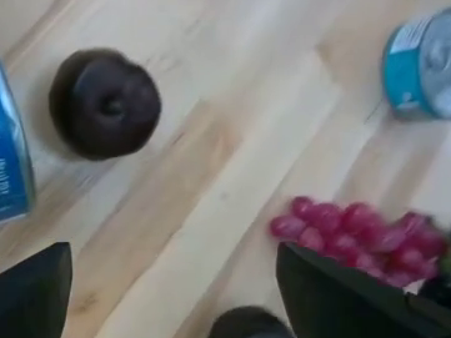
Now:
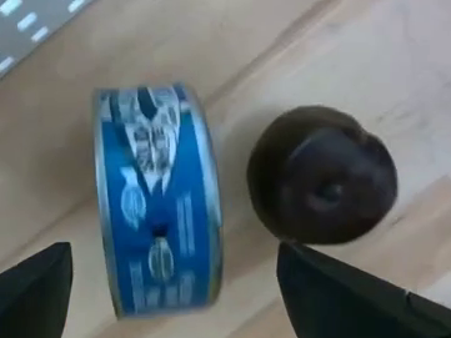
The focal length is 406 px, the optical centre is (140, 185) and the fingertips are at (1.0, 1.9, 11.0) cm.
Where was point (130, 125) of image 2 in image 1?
out of view
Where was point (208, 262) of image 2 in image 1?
[15, 153]
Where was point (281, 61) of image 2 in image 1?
[60, 21]
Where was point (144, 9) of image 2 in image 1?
out of view
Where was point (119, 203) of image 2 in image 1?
out of view
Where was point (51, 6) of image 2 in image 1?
out of view
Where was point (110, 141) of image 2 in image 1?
out of view
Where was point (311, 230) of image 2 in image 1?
[105, 142]
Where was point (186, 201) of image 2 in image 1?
out of view
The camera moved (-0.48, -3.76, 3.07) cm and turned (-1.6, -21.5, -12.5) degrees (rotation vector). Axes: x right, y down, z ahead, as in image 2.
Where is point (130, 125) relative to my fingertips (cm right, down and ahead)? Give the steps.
Same point in image 1: out of view, so can't triangulate
Estimated depth ≈ 11.7 cm
Right of the camera = (x − centre x) × depth / focal length = (130 − 140) × 11.7 / 406 = -0.3 cm
Down from the camera = (y − centre y) × depth / focal length = (125 − 185) × 11.7 / 406 = -1.7 cm
Offset = (right, down, depth) − fingertips = (-0.3, -1.7, 11.7) − (1.0, 1.9, 11.0) = (-1.3, -3.6, 0.7) cm
Would closing now pinch that exact spot? no
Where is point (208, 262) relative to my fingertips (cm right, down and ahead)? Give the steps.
Same point in image 1: (15, 153)
Lens distortion: small
With the camera's turn undone = (15, 153) rotated by (1.6, 21.5, 12.5) degrees = (181, 134)
Shift in y = 134 − 262 = -128 px
Pixels from centre = 134 − 185 = -51 px
Depth = (focal length × move down − pixels from centre × move ahead) / shift = (406 × (-3.76) − (-51) × 3.07) / (-128) = (-1526.56 − (-156.57)) / (-128) = -1369.99 / (-128) = 10.7 cm
Right of the camera = (x − centre x) × depth / focal length = (208 − 140) × 10.7 / 406 = 1.8 cm
Down from the camera = (y − centre y) × depth / focal length = (262 − 185) × 10.7 / 406 = 2.0 cm
Offset = (right, down, depth) − fingertips = (1.8, 2.0, 10.7) − (1.0, 1.9, 11.0) = (0.8, 0.1, -0.3) cm
Would closing now pinch that exact spot? yes
